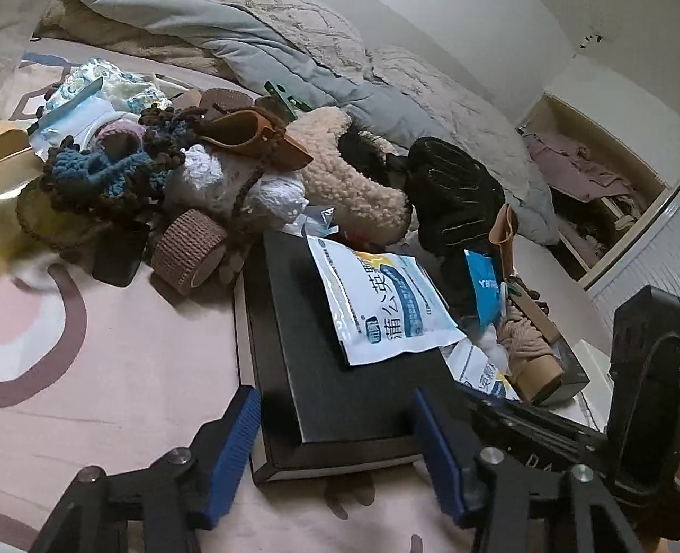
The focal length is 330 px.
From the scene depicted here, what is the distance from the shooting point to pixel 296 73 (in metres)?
0.586

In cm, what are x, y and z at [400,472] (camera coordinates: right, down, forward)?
(3.3, 10.2, 14.6)

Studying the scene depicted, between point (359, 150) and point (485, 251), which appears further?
point (485, 251)

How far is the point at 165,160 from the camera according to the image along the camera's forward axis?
141 millimetres

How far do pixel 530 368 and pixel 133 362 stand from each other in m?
0.297

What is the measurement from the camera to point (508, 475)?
60 mm

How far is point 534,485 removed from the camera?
0.059 m

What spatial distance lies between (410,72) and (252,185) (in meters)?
0.841

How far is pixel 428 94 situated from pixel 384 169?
0.706m

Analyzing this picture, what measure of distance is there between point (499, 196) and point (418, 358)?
27.5 cm

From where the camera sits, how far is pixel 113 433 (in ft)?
0.296

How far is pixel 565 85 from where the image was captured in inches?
43.67

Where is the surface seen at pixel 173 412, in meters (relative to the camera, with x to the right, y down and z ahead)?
(-0.068, 0.054, 0.112)

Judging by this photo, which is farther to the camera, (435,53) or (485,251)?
(435,53)

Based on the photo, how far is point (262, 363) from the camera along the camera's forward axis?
0.410 ft

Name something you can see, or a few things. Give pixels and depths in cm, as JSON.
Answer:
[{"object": "white-and-blue pouch", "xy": [379, 301], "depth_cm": 14.6}, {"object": "black glove", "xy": [454, 195], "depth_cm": 24.3}, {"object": "flat black box", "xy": [337, 370], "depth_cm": 11.8}, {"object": "brown bandage roll", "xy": [189, 248], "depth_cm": 14.3}, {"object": "fleece slipper", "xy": [348, 174], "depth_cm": 20.8}]

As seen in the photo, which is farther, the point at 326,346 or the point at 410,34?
the point at 410,34

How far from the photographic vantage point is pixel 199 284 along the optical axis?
171 millimetres
